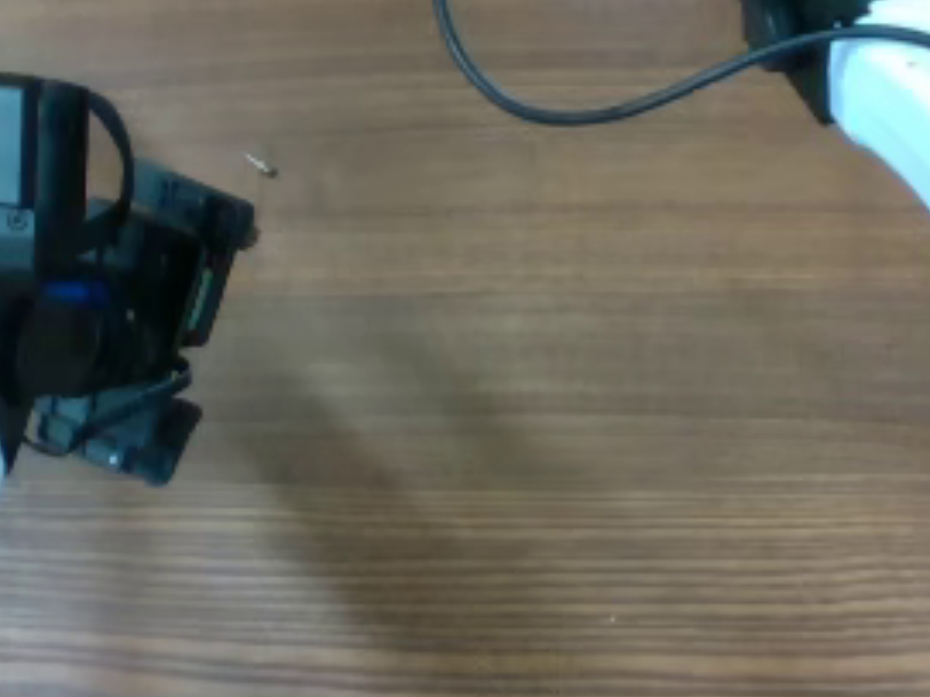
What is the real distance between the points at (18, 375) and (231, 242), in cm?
18.4
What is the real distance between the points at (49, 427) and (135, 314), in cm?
10.5
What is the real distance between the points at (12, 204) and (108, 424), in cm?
15.3
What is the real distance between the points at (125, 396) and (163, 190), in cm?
9.5
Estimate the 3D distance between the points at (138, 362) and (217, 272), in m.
0.054
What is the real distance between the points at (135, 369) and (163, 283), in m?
0.041
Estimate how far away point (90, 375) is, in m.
0.647
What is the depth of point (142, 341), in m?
0.671
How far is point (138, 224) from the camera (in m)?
0.693
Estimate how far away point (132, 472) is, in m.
0.732
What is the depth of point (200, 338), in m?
0.706
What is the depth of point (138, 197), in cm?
72.3
